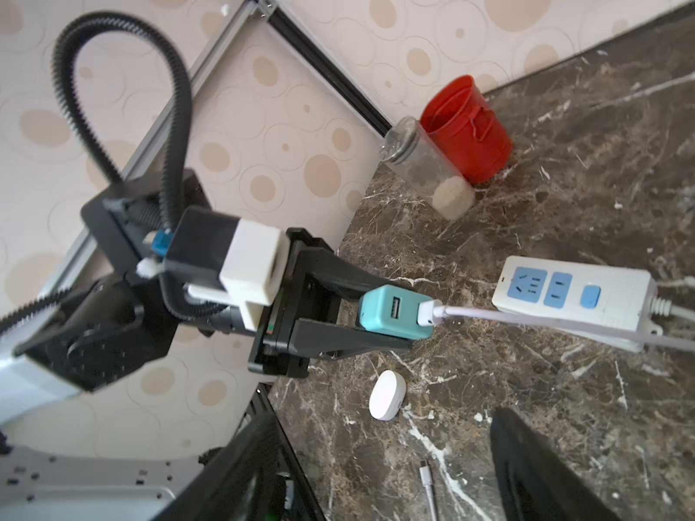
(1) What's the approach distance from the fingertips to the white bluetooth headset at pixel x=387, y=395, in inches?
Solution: approx. 8.1 inches
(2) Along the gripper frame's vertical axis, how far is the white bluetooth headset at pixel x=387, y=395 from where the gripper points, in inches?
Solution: 9.2 inches down
